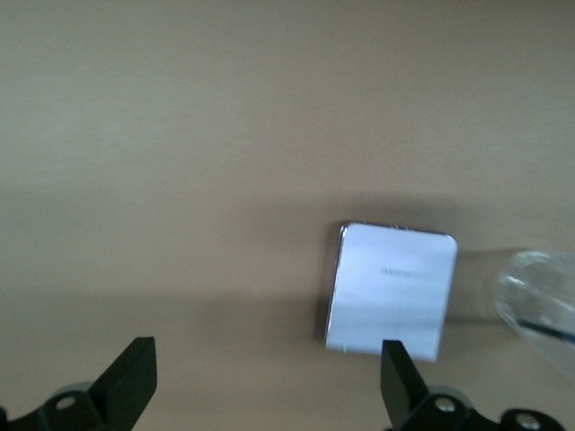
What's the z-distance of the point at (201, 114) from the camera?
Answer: Approximately 25.2 centimeters.
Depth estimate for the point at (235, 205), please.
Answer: About 26.0 centimeters.
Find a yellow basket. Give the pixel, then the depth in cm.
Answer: The camera can't see the yellow basket from here.
